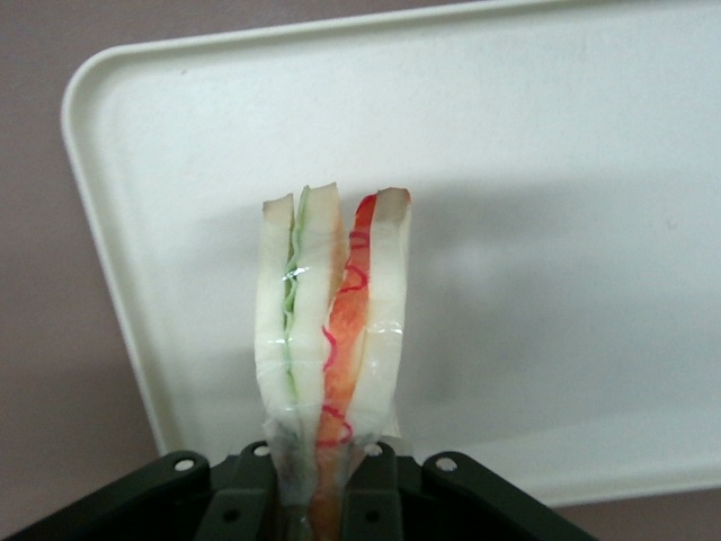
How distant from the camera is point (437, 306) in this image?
0.227 meters

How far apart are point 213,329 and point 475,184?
151 millimetres

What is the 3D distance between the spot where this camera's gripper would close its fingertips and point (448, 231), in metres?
0.105

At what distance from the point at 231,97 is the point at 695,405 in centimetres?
29.8

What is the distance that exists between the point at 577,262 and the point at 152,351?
0.226m

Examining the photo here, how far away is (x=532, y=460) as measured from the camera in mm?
256

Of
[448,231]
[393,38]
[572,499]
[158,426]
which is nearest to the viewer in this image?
[393,38]

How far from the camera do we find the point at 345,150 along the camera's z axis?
20.3 cm

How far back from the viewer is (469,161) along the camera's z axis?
20.5 cm

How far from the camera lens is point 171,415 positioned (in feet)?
0.793

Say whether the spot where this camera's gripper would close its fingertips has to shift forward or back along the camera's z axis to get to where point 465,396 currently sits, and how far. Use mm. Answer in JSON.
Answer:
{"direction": "forward", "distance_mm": 79}

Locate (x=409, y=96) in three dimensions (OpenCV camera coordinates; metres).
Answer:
(0.021, -0.081, 0.196)

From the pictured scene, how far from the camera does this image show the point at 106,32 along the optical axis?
7.38 inches

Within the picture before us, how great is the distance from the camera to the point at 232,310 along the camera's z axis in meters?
0.225

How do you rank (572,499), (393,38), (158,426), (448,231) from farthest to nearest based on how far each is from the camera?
(572,499), (158,426), (448,231), (393,38)

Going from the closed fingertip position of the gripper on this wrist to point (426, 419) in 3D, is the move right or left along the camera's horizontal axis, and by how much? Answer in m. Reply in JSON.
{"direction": "right", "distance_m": 0.048}

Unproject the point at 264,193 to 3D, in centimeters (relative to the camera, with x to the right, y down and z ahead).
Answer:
(-4.7, -3.9, 20.8)

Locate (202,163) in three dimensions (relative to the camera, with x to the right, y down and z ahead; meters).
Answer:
(-0.075, -0.052, 0.203)

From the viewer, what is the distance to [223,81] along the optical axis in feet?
0.633

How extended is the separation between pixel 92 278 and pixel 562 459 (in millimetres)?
279

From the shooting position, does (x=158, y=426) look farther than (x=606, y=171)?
Yes

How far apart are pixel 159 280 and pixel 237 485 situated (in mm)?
147

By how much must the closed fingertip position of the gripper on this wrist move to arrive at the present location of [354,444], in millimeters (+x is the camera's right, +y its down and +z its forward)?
(10, -9, -52)

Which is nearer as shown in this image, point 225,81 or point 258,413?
point 225,81

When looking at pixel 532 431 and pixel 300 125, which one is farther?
pixel 532 431

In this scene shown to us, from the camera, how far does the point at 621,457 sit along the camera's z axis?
258 millimetres

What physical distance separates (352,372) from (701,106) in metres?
0.208
